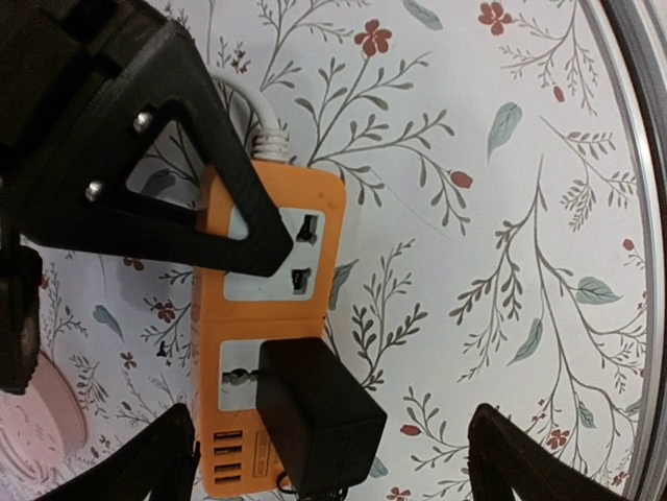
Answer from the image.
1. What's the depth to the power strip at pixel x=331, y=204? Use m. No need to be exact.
0.13
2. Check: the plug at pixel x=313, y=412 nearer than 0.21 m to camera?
yes
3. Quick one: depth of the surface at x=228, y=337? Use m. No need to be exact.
0.12
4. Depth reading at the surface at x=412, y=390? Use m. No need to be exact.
0.17
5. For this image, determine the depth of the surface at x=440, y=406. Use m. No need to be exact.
0.17
